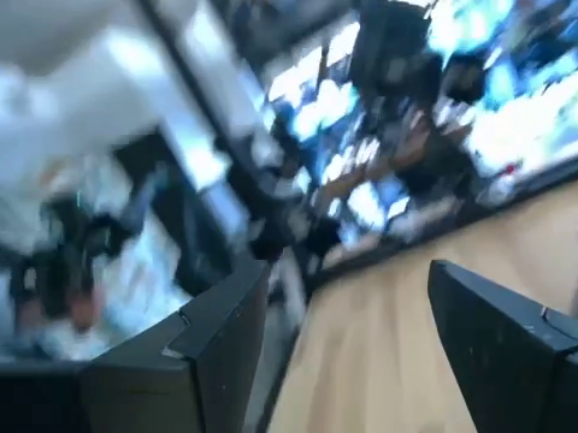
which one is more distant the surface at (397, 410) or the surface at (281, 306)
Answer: surface at (281, 306)
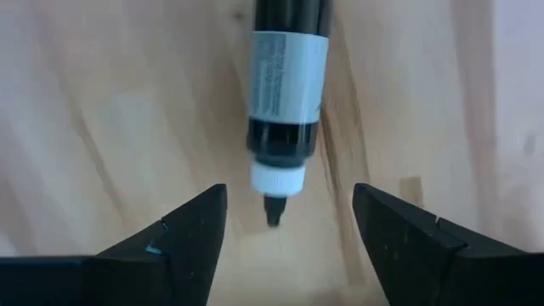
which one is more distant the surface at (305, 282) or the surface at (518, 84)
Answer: surface at (305, 282)
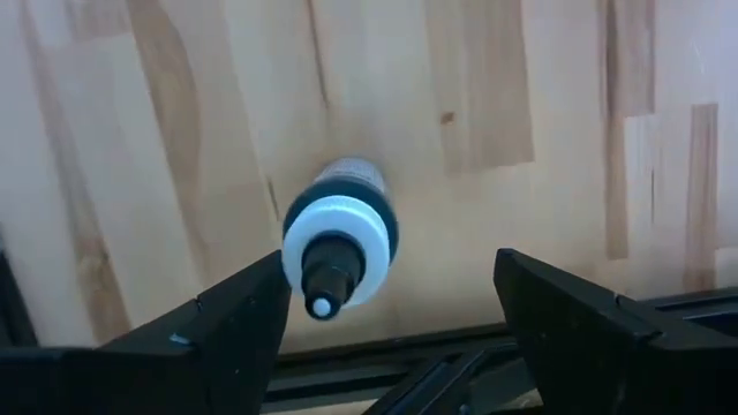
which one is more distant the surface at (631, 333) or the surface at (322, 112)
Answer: surface at (322, 112)
